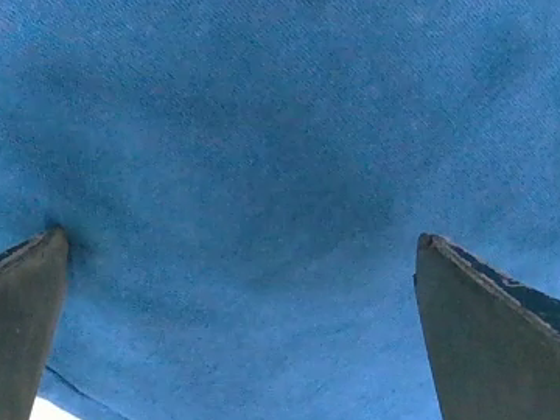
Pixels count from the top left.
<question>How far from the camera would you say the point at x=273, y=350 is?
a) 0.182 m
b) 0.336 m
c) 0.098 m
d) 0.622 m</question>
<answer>a</answer>
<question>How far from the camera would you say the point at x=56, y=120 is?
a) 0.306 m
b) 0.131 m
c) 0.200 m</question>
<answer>b</answer>
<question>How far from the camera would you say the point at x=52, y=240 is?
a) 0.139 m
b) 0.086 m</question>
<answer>a</answer>
